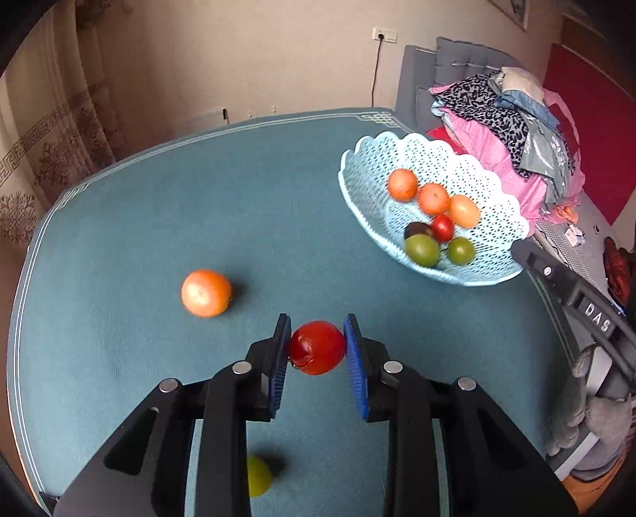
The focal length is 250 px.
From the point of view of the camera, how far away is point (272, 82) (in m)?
1.05

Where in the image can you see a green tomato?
(258, 475)

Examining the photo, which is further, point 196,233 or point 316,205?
point 316,205

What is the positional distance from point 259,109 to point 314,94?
33.0cm

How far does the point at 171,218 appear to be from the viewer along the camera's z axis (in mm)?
249

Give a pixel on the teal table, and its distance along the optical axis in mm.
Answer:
(139, 222), 244 mm

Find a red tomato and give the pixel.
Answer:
(317, 347)

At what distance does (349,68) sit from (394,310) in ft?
4.88

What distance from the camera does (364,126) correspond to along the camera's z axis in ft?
1.30

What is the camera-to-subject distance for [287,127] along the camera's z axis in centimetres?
38.1

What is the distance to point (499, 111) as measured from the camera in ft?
2.64

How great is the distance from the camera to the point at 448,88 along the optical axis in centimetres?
105.6

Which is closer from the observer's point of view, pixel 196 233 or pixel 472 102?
pixel 196 233

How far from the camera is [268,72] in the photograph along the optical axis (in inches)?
39.18

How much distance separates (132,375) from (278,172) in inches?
11.19

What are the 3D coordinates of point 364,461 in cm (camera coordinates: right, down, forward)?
(3.6, 14.6, 13.1)

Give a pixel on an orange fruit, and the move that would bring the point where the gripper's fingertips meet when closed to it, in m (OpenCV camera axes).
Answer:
(206, 292), offset (-0.082, -0.011, 0.040)

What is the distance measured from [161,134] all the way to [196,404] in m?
1.44

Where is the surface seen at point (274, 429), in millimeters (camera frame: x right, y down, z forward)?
(-29, 121, 144)

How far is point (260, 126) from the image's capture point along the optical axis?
386 mm

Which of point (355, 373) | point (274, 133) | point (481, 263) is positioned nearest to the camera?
point (355, 373)
